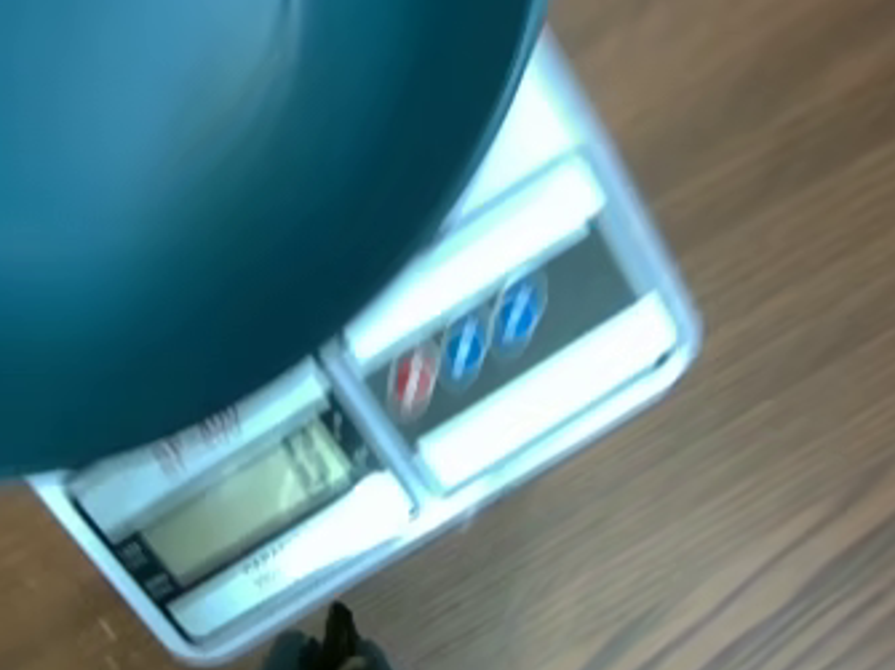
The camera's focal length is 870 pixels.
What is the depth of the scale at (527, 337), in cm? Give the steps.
Real size ≈ 15.6 cm
Edges: (139, 616), (632, 190)
Size in pixels = √((632 - 139)² + (616 - 190)²) = 652 px
Distance from the camera = focal length · real size / size in pixels = 870 · 15.6 / 652 = 20.8 cm
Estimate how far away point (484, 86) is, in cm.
11.8
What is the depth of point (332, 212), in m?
0.15
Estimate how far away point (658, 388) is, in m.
0.21
